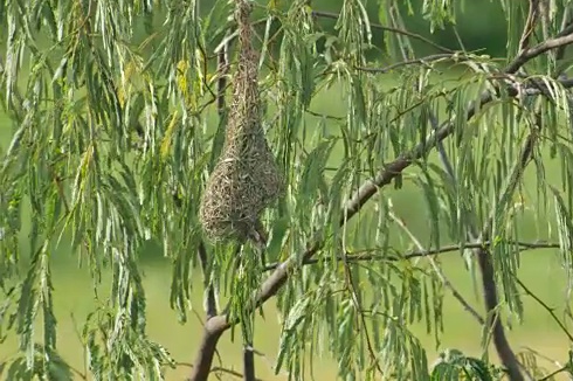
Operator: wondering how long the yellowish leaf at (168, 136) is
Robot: 9 cm.
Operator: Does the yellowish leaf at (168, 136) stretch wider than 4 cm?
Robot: No.
